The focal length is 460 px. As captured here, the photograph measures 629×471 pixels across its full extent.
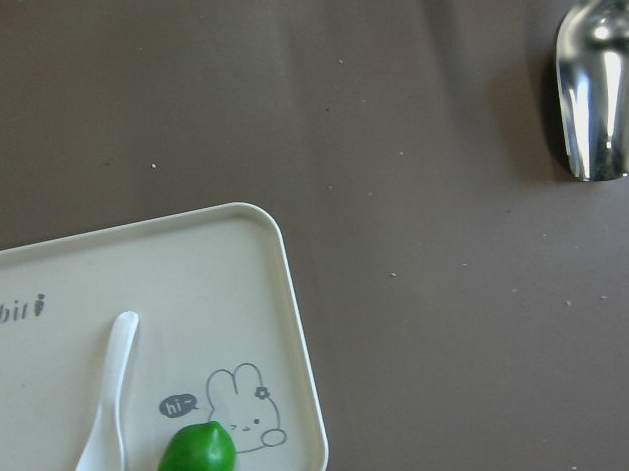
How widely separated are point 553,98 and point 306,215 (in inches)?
9.05

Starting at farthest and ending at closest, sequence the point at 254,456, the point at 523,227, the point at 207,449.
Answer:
the point at 523,227, the point at 254,456, the point at 207,449

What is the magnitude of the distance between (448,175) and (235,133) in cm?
17.8

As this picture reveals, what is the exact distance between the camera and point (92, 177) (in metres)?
0.38

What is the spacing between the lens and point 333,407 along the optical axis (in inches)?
13.88

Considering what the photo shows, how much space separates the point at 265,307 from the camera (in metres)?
0.36

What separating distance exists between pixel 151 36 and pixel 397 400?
14.15 inches

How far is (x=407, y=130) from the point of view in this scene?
1.255 feet

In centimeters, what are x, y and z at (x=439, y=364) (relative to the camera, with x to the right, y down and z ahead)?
(9.7, 10.0, 35.8)

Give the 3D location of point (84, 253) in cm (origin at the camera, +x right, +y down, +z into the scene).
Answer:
(-18.1, 1.4, 36.5)

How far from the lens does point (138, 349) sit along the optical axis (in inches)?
14.01

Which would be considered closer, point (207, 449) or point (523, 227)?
point (207, 449)

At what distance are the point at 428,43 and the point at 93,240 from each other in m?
0.32

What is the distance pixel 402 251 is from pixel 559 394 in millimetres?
162

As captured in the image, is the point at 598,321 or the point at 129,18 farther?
the point at 129,18

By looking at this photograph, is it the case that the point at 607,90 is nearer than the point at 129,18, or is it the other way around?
the point at 607,90

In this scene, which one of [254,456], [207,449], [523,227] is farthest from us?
[523,227]

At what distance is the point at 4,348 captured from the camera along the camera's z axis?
13.97 inches

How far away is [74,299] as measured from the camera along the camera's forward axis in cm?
36.0

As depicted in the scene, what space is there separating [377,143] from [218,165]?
0.432ft

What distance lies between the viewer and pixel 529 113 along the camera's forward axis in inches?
15.16

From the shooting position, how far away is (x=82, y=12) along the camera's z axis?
1.291 feet

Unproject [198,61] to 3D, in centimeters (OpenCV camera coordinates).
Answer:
(-9.8, -14.7, 38.9)
